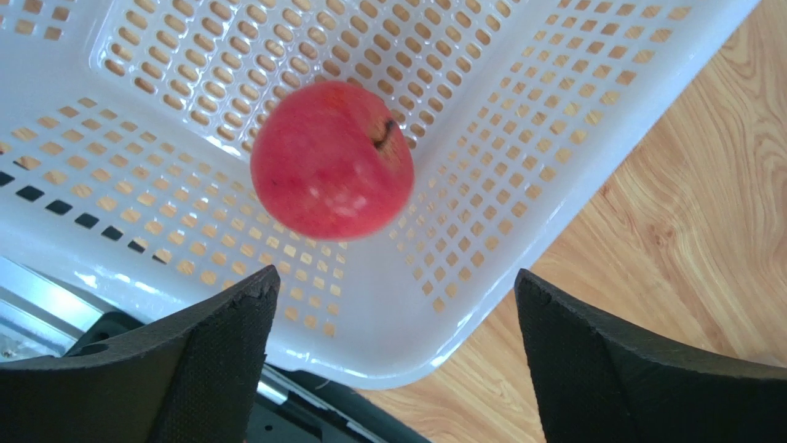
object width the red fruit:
78 mm.
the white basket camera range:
200 mm.
